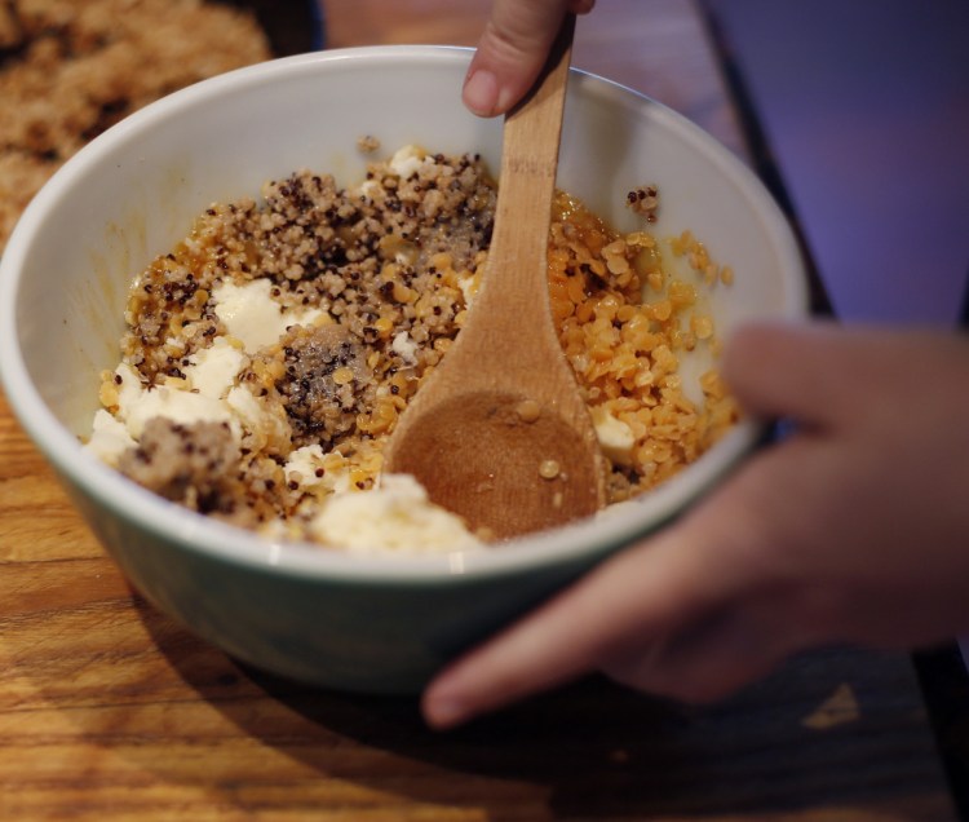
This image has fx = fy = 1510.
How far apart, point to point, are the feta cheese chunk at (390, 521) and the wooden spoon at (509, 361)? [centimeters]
8 centimetres
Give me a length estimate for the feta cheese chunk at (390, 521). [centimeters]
4 centimetres
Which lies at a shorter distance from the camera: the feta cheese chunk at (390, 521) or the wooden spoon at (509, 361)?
The feta cheese chunk
